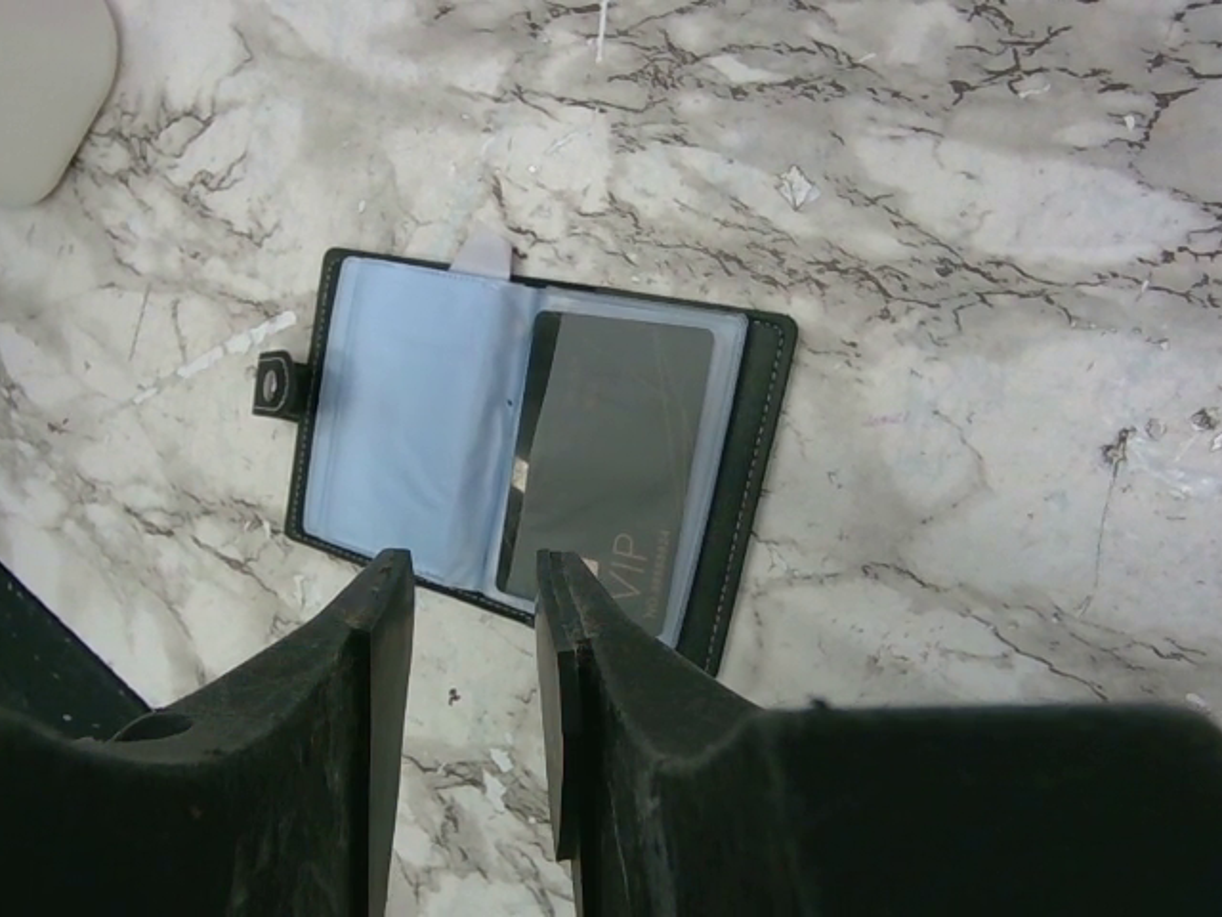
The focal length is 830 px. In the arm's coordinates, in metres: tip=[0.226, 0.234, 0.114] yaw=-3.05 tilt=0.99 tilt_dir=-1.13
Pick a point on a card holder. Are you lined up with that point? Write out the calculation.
Card holder: at (432, 457)
Going straight down, the gripper lands at: (638, 535)
Gap right in the image ≈ -0.068 m
Gap up in the image ≈ 0.023 m
Image right, in the arm's axes = (cos(yaw), sin(yaw)) = (cos(-3.05), sin(-3.05)) = (-0.996, -0.091)
Image up, in the arm's axes = (-sin(yaw), cos(yaw)) = (0.091, -0.996)
Move = gap right × image right + gap up × image up = -0.068 × (-0.996, -0.091) + 0.023 × (0.091, -0.996) = (0.070, -0.017) m
Goal = tip + move = (0.226, 0.234) + (0.070, -0.017) = (0.296, 0.217) m
Length of the move = √(0.070² + (-0.017)²) = 0.072 m
Lined up (within 0.02 m)? 0.072 ≥ 0.02, so no
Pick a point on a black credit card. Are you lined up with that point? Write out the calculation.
Black credit card: at (617, 377)
Going straight down, the gripper lands at: (638, 535)
Gap right in the image ≈ -0.005 m
Gap up in the image ≈ 0.044 m
Image right, in the arm's axes = (cos(yaw), sin(yaw)) = (cos(-3.05), sin(-3.05)) = (-0.996, -0.091)
Image up, in the arm's axes = (-sin(yaw), cos(yaw)) = (0.091, -0.996)
Move = gap right × image right + gap up × image up = -0.005 × (-0.996, -0.091) + 0.044 × (0.091, -0.996) = (0.009, -0.043) m
Goal = tip + move = (0.226, 0.234) + (0.009, -0.043) = (0.235, 0.191) m
Length of the move = √(0.009² + (-0.043)²) = 0.044 m
Lined up (within 0.02 m)? 0.044 ≥ 0.02, so no
